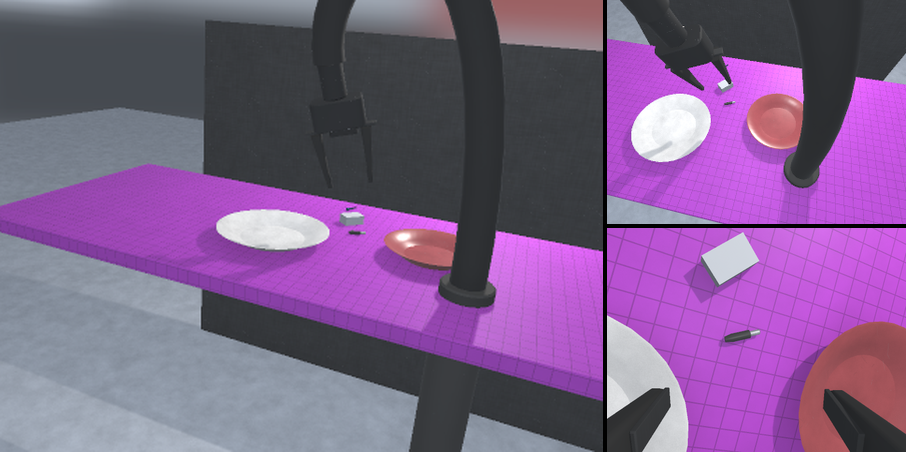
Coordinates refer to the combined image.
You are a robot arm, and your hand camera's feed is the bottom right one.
Relative to where the jaws point in the wrist view, the plug at pixel 741,335 is 0.3 cm up.
In the wrist view, the vertical jog that puts the tool tip in line with the block at pixel 729,259 is 7.4 cm up.
The scene depth at the plate at pixel 867,378 is 23.8 cm.
Looking down the gripper's axis, the fingertips are behind the block at pixel 729,259 by 10.0 cm.
